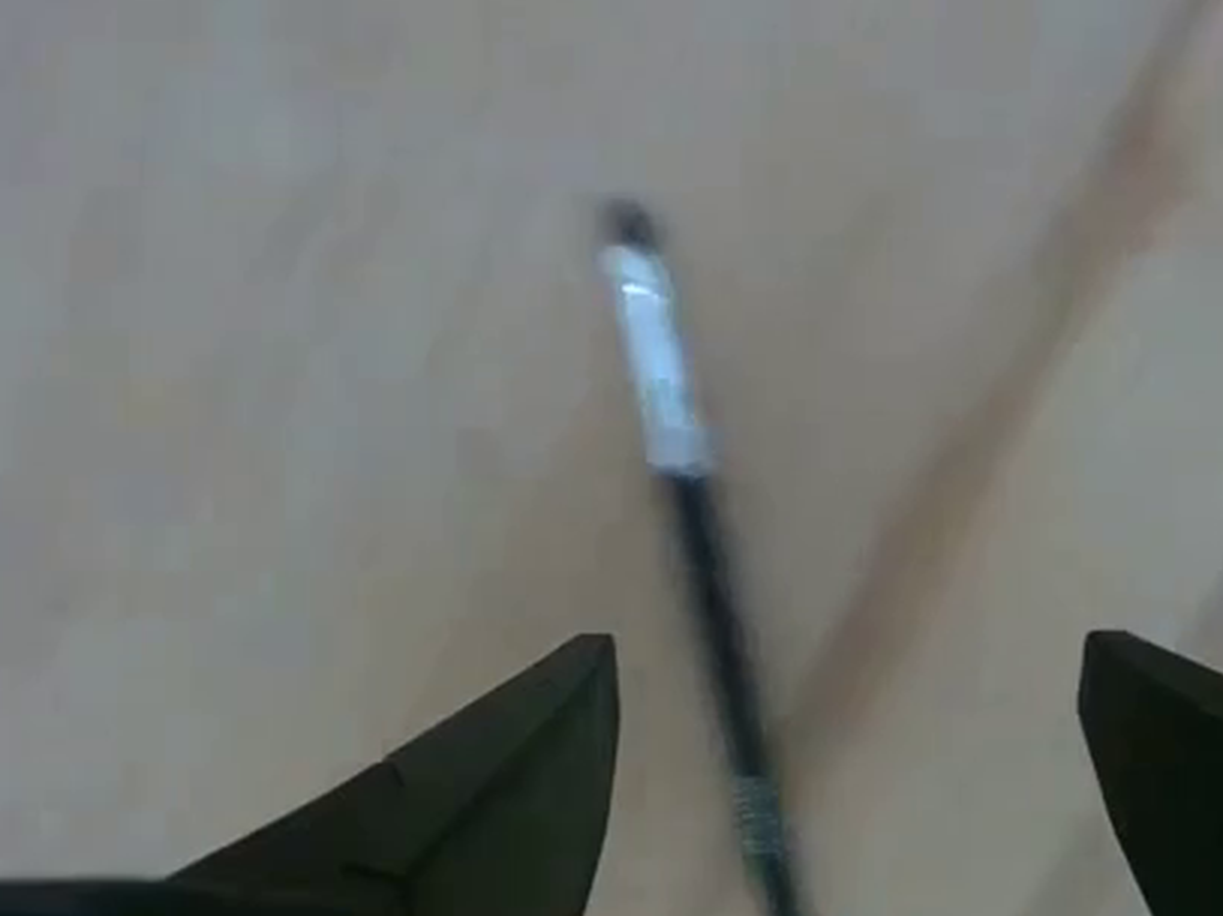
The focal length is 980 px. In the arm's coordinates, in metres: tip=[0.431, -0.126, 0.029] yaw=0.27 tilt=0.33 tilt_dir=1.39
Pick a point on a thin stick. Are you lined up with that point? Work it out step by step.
Thin stick: at (695, 548)
Going straight down, the gripper lands at: (792, 620)
Error right in the picture ≈ -0.014 m
Error up in the picture ≈ 0.010 m
Picture right, in the arm's axes = (cos(yaw), sin(yaw)) = (cos(0.27), sin(0.27)) = (0.964, 0.267)
Picture up, in the arm's axes = (-sin(yaw), cos(yaw)) = (-0.267, 0.964)
Move = error right × picture right + error up × picture up = -0.014 × (0.964, 0.267) + 0.010 × (-0.267, 0.964) = (-0.016, 0.006) m
Target = tip + move = (0.431, -0.126) + (-0.016, 0.006) = (0.415, -0.120) m
Length of the move = √((-0.016)² + 0.006²) = 0.017 m
Lined up (within 0.02 m)? 0.017 < 0.02, so yes
